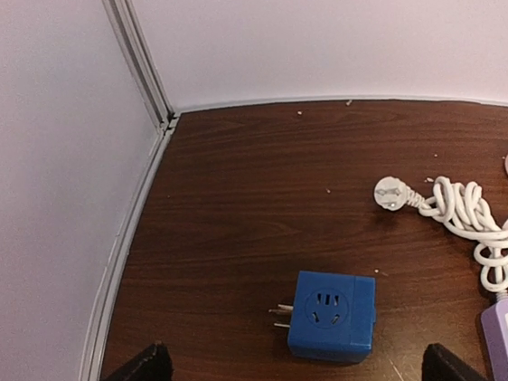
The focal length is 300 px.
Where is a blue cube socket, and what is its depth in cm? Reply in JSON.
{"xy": [333, 322], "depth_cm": 20.2}
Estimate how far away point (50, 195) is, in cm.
25.4
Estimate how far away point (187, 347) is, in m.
0.252
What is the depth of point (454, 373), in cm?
7.0
